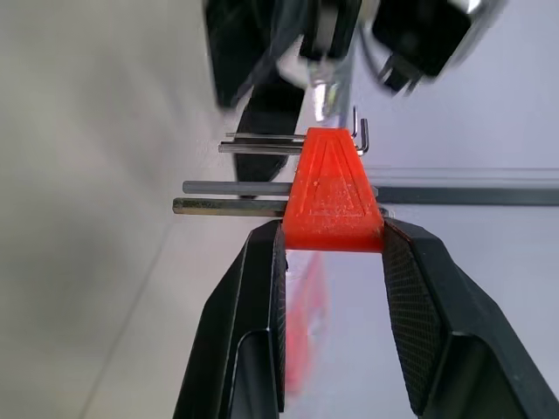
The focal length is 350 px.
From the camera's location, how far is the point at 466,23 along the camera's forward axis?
0.456 ft

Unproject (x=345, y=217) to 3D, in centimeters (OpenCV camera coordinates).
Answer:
(1.9, 0.3, 9.3)

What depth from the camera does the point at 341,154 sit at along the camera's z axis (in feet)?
0.38

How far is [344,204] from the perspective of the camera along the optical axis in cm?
9.8

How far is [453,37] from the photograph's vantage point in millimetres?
145

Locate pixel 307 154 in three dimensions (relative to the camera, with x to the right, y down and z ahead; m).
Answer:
(0.010, -0.018, 0.118)

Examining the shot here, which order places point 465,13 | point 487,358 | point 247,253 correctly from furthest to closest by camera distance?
1. point 465,13
2. point 247,253
3. point 487,358

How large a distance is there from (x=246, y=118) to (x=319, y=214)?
0.310 feet

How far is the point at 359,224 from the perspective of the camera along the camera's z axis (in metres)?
0.09

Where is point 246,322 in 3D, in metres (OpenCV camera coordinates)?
(-0.005, 0.020, 0.061)

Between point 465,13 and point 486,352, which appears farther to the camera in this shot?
point 465,13

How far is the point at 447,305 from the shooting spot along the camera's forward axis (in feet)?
0.20

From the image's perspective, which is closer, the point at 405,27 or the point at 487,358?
the point at 487,358

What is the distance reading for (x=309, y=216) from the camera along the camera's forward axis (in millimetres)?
95

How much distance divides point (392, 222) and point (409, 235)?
0.01 meters

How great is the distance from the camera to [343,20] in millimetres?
144

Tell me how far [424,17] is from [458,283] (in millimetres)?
125

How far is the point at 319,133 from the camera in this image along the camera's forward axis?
132 millimetres

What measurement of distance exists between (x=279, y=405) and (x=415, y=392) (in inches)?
1.09

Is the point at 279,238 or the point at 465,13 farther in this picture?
the point at 465,13

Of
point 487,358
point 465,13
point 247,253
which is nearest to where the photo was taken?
point 487,358

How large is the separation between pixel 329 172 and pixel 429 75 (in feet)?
0.28
